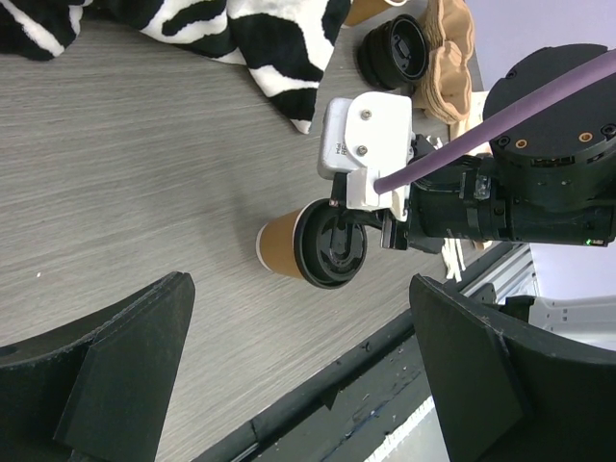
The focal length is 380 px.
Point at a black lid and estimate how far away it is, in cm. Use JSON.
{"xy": [330, 245], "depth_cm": 35.9}
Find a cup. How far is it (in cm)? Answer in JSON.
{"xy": [306, 244], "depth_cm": 34.7}
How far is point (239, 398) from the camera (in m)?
0.402
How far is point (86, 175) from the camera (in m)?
0.327
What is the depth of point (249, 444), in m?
0.424
